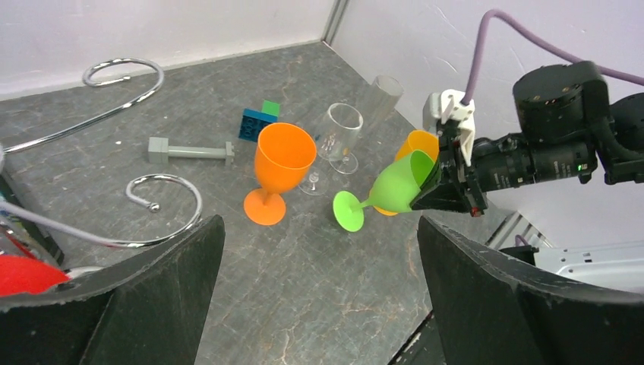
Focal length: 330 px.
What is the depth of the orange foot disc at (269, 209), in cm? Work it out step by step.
True size ≈ 7.5 cm
Opposite edges: (244, 201), (285, 215)
Size in pixels = √((285 − 244)² + (215 − 201)²) = 43 px
Depth = focal length × true size ÷ size in pixels = 330 × 7.5 ÷ 43 = 57.6 cm
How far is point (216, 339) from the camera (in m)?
0.44
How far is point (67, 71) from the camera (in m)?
0.59
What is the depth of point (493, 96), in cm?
74.5
